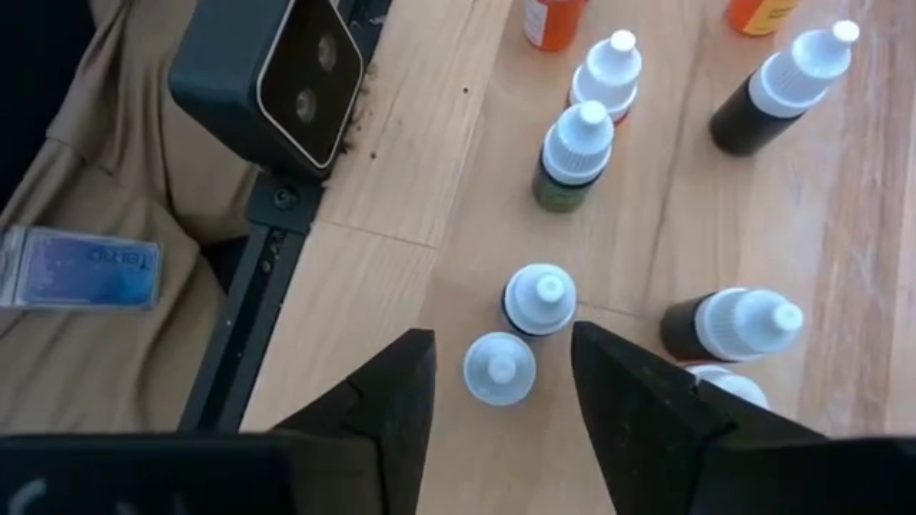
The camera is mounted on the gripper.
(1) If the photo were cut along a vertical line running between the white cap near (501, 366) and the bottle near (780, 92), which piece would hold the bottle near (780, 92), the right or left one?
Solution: right
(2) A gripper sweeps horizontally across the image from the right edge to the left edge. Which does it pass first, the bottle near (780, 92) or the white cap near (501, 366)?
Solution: the bottle
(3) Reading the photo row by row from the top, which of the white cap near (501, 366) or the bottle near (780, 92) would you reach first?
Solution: the bottle
